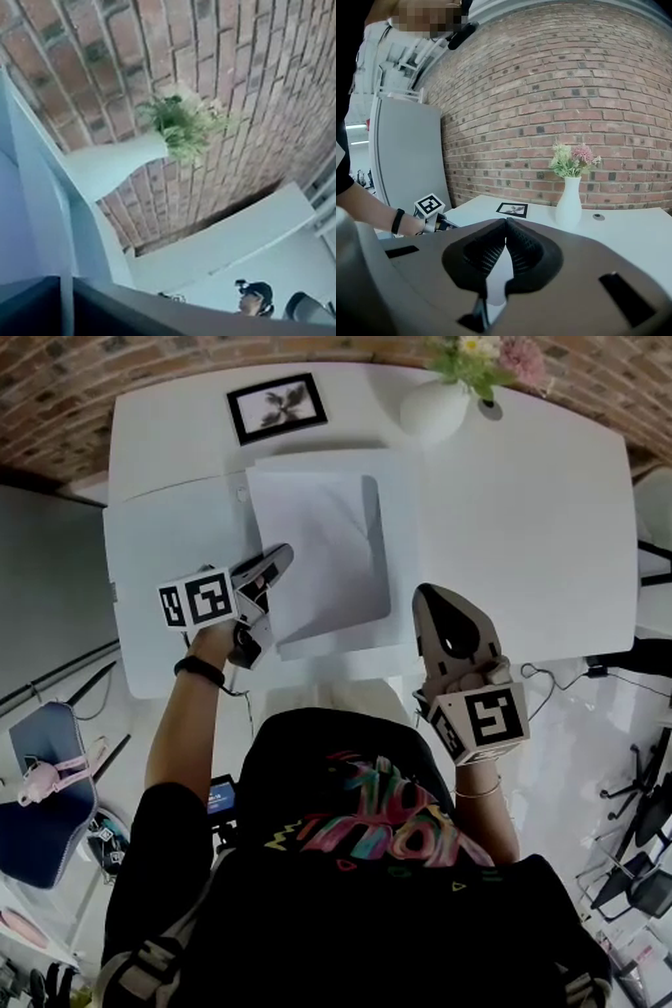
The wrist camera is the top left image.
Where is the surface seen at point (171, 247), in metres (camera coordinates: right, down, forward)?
(0.039, 0.518, 1.596)

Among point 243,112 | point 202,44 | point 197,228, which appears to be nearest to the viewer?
point 202,44

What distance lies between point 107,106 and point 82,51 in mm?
150

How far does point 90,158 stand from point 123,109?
0.660 ft

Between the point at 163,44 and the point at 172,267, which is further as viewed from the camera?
the point at 172,267

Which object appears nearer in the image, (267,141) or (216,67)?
(216,67)

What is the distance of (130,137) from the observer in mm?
643

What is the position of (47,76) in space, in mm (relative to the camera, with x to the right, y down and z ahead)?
(-210, -174, 378)

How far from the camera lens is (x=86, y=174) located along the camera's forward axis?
389mm

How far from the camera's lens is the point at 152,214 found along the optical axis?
3.908 ft

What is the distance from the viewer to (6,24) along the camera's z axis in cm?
27.0

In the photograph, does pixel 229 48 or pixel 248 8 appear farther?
pixel 229 48

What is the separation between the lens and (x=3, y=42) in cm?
28.6

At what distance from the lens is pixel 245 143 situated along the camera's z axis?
3.411 ft

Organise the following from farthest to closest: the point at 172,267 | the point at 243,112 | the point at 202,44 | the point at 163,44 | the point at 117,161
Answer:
1. the point at 172,267
2. the point at 243,112
3. the point at 202,44
4. the point at 163,44
5. the point at 117,161

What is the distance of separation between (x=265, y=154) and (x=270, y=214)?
599 millimetres

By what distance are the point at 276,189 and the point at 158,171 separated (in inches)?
58.83

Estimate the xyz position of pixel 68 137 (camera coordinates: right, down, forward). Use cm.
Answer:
(-22.9, -7.6, 52.4)

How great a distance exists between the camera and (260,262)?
283.8cm

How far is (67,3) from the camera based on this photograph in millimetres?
306

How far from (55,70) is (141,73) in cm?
19.0

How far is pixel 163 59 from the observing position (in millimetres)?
500

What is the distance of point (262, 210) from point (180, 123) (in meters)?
1.472
